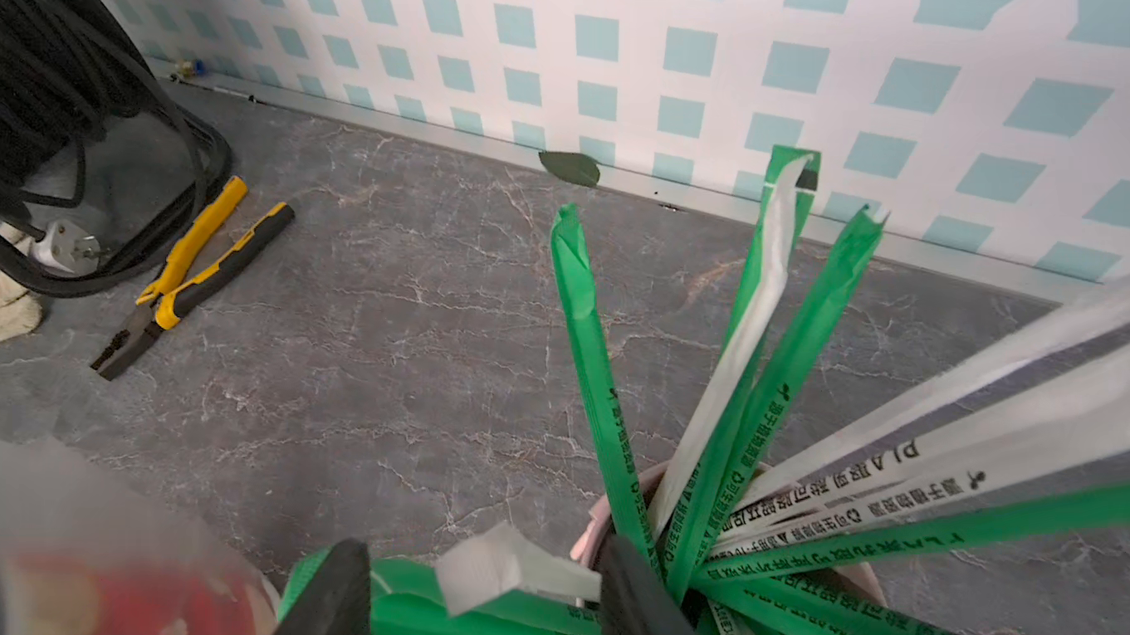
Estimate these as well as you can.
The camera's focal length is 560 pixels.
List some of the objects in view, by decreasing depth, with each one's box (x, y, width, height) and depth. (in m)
green leaf: [540, 151, 60, 37], 0.453 m
yellow black pliers: [90, 177, 206, 203], 0.417 m
green plastic strip: [663, 209, 220, 390], 0.179 m
green plastic strip: [551, 204, 108, 367], 0.164 m
white plastic strip: [648, 156, 160, 383], 0.150 m
white plastic strip: [434, 522, 167, 95], 0.102 m

